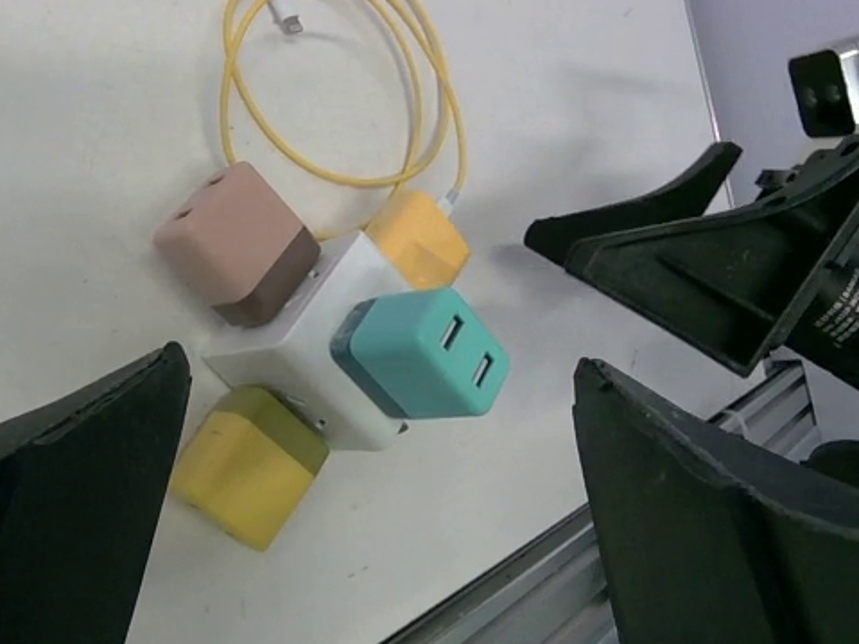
the on-screen vertical direction for getting the teal plug at 416,348 to the yellow plug at 413,232 is up
Vertical direction of the white cube socket from the yellow plug at 413,232 in the frame: down
Moving the yellow plug at 413,232 over to the white cube socket requires a horizontal shift in the frame to the left.
